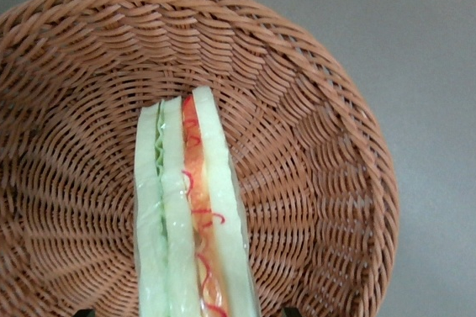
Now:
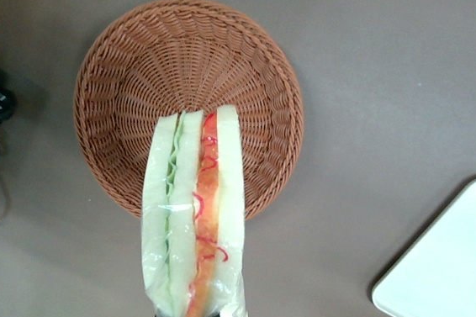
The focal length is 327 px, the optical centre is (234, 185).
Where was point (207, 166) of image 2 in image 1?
moved
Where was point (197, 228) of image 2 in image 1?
moved
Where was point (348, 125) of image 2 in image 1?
[440, 252]
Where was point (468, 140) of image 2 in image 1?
out of view
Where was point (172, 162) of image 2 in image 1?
moved
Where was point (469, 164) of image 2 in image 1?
out of view
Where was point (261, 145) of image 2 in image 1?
[291, 276]
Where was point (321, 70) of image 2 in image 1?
[410, 156]
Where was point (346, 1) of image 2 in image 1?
[471, 45]
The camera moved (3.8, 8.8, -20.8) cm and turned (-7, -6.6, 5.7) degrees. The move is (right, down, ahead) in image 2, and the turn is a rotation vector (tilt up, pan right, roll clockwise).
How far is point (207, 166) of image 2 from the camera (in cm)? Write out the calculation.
Match in image 1: it moved, so can't triangulate
Depth ≈ 15.3 cm
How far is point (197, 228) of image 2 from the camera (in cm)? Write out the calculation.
Match in image 1: it moved, so can't triangulate
Depth ≈ 14.0 cm
